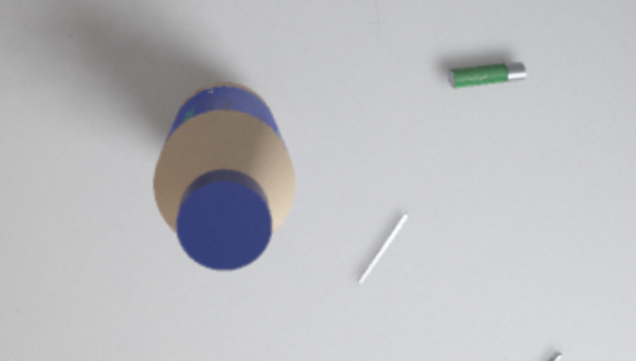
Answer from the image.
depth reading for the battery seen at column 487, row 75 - 11.7 in
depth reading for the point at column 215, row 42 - 11.0 in
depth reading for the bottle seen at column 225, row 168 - 7.2 in
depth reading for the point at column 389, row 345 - 13.9 in
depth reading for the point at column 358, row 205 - 12.6 in
